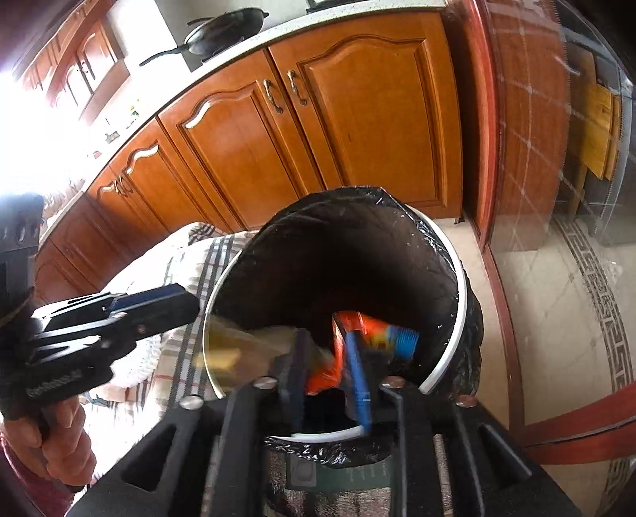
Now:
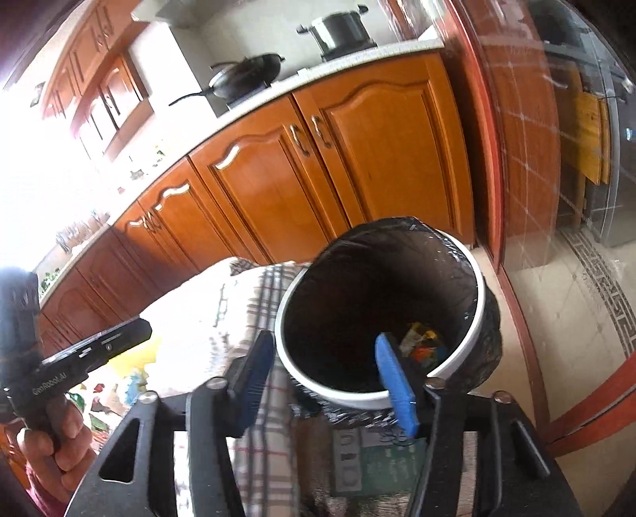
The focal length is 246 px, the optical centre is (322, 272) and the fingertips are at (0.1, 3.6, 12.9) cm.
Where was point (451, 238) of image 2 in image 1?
[429, 221]
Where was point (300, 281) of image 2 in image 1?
[237, 261]
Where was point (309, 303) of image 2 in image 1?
[253, 286]
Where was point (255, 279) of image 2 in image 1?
[201, 253]
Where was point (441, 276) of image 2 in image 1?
[414, 263]
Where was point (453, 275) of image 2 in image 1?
[429, 266]
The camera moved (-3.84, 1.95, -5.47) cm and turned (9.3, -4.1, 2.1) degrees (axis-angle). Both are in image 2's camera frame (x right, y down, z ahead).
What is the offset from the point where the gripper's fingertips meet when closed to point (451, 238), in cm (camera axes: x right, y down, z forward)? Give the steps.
In image 1: (429, 221)
Lens distortion: large, but it has little effect on this depth
With the camera's turn undone = (429, 221) rotated by (-9.3, 4.1, -2.1) degrees = (447, 256)
Shift in y = 256 - 238 = 18 px
Pixels from centre = 256 - 272 = -16 px
Depth = (focal length · move down - pixels from centre · move ahead) / shift = (246 · 1.95 - (-16) · (-5.47)) / 18 = (479.7 - 87.52) / 18 = 392.18 / 18 = 21.8 cm
Right of the camera ≈ 12.7 cm
Down from the camera ≈ -3.3 cm
Offset = (right, down, depth) - fingertips = (12.7, -3.3, 21.8) - (0.1, 3.6, 12.9) = (12.6, -6.9, 8.9) cm
Would closing now pinch that exact spot? no
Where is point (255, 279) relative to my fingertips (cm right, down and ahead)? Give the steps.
In image 1: (201, 253)
Lens distortion: too large to triangulate
Depth by eye ≈ 36.8 cm
Right of the camera ≈ -10.4 cm
Down from the camera ≈ 1.1 cm
Offset = (right, down, depth) - fingertips = (-10.4, 1.1, 36.8) - (0.1, 3.6, 12.9) = (-10.5, -2.5, 23.9) cm
Would closing now pinch that exact spot? no
